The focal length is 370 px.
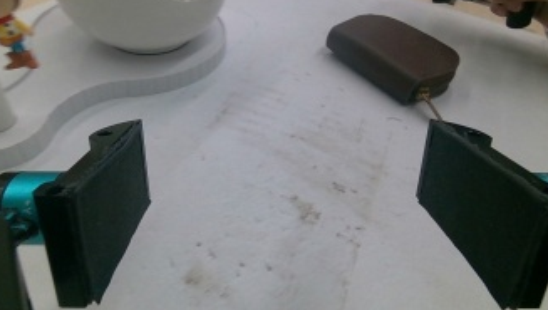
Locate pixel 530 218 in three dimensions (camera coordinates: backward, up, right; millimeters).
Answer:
(-72, -12, 48)

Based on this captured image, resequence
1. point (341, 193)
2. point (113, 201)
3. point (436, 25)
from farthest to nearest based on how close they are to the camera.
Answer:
point (436, 25), point (341, 193), point (113, 201)

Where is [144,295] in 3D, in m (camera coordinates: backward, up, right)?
(-0.170, -0.066, -0.061)

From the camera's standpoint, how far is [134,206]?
93 millimetres

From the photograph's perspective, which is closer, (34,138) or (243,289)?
(243,289)

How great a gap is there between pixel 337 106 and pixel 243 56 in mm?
100

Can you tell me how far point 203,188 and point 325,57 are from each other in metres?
0.20

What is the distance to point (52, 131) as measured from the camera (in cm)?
22.5

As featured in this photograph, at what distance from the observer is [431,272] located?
0.671 ft

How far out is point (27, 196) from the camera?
7.4 cm

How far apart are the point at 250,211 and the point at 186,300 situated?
6.1cm

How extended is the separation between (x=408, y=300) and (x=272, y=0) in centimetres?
35.9

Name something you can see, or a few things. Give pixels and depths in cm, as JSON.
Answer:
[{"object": "pouch", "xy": [392, 56], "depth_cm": 31.5}]

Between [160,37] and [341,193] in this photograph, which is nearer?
[341,193]

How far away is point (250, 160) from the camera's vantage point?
24.1 cm

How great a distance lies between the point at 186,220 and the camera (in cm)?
20.2

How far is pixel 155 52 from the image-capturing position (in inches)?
11.15

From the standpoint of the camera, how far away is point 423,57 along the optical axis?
0.32 meters
